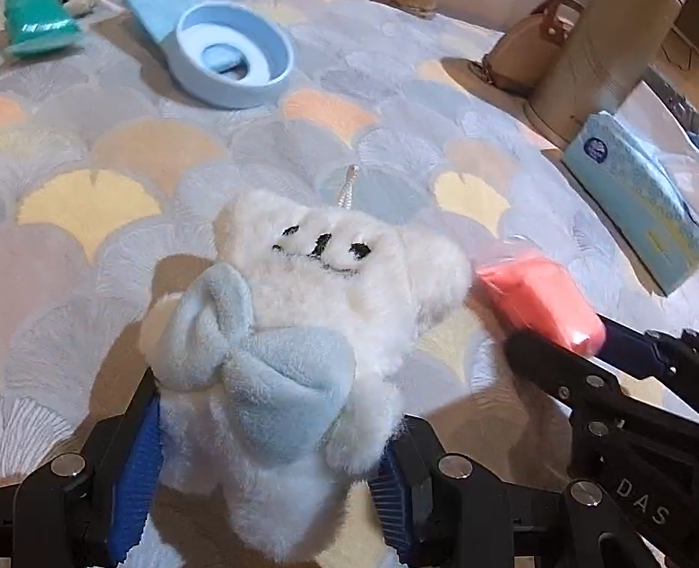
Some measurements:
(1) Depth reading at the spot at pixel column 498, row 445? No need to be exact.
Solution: That's 6 inches.
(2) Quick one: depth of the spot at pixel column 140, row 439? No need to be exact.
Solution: 3 inches or so.
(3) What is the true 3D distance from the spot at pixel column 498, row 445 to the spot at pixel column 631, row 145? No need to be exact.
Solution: I get 9 inches.
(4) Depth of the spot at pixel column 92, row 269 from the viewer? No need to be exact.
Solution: The spot at pixel column 92, row 269 sits about 5 inches away.
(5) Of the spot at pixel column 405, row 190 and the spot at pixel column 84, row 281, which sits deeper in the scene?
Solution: The spot at pixel column 405, row 190 is more distant.
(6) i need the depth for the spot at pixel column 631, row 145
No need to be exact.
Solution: Looks like 11 inches.
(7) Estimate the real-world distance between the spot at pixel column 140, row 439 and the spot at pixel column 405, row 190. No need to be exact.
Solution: 7 inches or so.
